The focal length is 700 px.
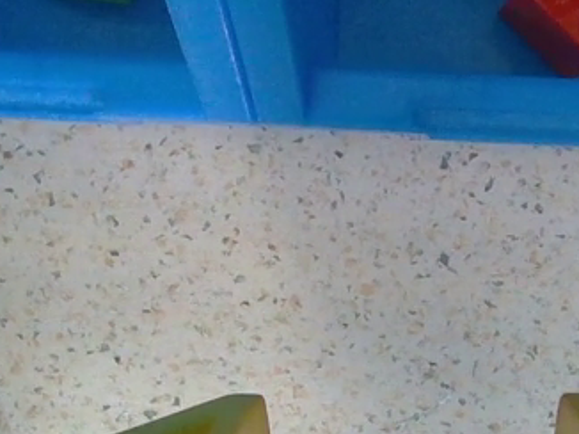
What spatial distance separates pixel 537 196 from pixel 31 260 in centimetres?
16.9

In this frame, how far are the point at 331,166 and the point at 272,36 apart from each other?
8.8 cm

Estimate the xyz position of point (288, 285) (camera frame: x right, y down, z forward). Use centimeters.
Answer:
(0.0, 2.2, 23.4)

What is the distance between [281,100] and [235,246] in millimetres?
81

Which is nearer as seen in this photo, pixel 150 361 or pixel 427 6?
pixel 427 6

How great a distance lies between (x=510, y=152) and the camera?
0.716ft

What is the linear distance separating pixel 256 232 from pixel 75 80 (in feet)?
0.256

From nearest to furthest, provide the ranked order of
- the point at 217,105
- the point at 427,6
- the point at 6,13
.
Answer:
the point at 217,105 → the point at 427,6 → the point at 6,13

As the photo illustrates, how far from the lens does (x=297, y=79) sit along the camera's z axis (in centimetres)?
15.8

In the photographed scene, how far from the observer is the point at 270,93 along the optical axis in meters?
0.163

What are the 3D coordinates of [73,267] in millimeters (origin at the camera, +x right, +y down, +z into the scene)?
(-70, 16, 246)

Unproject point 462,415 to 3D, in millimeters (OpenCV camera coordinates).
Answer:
(57, 65, 227)

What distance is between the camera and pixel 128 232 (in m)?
0.242

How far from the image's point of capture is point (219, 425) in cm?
8.3

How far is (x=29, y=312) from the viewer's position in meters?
0.250

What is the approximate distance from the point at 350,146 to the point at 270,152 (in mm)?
26

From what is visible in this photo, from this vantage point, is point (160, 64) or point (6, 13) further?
point (6, 13)

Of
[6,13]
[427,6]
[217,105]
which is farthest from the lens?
[6,13]

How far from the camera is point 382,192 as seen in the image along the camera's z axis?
0.743ft

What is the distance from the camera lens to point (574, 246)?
0.217 meters

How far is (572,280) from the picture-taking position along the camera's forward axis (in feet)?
0.715

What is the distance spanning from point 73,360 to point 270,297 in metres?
0.069

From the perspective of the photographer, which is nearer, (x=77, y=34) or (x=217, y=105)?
(x=217, y=105)
